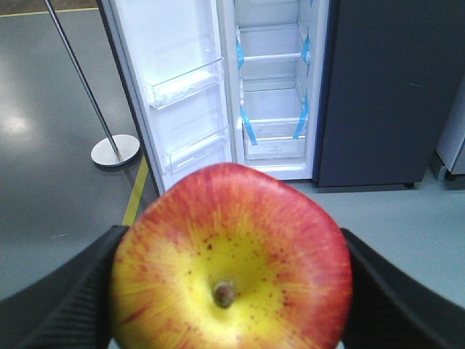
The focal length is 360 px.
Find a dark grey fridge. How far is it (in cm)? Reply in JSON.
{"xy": [385, 87], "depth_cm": 134.5}
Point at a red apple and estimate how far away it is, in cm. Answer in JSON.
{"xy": [232, 262], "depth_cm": 9.6}
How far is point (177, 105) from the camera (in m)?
1.23
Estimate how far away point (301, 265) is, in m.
0.09
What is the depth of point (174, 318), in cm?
8.6
